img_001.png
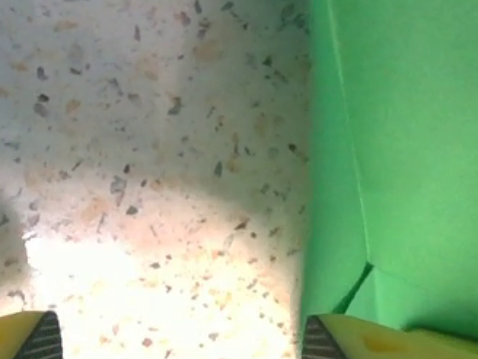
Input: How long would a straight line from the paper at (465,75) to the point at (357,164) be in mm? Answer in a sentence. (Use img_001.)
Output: The distance from the paper at (465,75) to the point at (357,164) is 27 mm.
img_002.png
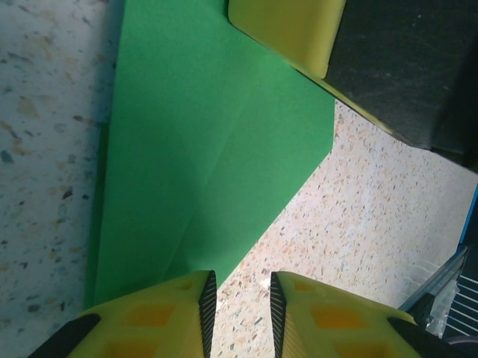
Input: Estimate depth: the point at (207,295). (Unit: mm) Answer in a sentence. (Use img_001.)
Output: The estimated depth of the point at (207,295) from the camera is 126 mm.
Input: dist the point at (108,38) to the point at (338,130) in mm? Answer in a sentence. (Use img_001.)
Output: The distance of the point at (108,38) from the point at (338,130) is about 52 mm.
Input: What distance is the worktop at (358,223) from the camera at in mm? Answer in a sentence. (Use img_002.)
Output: Looking through the camera, the worktop at (358,223) is about 198 mm away.
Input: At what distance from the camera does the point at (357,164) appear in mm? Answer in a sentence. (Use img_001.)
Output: The photo places the point at (357,164) at a depth of 122 mm.
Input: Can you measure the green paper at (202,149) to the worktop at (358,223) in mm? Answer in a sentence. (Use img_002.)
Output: The 3D distance between the green paper at (202,149) and the worktop at (358,223) comes to 143 mm.
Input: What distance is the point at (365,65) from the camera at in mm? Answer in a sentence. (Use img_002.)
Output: Relative to the camera, the point at (365,65) sits at a depth of 69 mm.
